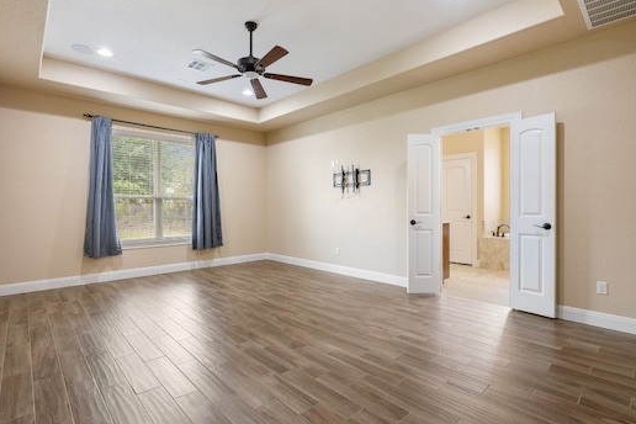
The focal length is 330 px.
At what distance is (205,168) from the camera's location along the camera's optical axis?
6338mm

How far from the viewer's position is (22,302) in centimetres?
402

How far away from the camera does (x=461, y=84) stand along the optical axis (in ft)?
14.4

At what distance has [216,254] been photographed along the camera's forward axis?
670 cm

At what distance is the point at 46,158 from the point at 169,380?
439cm

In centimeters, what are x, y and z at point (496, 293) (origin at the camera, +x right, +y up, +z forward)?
(244, -113, 468)

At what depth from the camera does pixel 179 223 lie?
6.29m

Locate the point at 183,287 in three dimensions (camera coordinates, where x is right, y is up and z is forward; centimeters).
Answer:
(-206, -114, 485)

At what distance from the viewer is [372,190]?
546cm

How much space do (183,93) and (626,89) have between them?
5.85 meters

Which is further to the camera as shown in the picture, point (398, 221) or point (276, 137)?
point (276, 137)

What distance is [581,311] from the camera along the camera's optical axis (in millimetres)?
3560

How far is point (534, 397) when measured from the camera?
7.11ft

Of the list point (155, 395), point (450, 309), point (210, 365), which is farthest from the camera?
point (450, 309)

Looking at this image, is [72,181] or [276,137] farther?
[276,137]

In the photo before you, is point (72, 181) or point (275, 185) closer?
point (72, 181)

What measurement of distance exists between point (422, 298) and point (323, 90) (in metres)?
3.52

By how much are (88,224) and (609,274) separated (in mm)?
6744

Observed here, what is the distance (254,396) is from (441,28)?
13.5ft

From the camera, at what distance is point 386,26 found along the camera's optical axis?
369 cm

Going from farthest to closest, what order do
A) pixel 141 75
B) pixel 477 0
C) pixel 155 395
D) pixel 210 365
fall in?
1. pixel 141 75
2. pixel 477 0
3. pixel 210 365
4. pixel 155 395

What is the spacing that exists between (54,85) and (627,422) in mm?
6648

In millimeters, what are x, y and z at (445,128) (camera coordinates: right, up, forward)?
(1731, 1146, 4554)
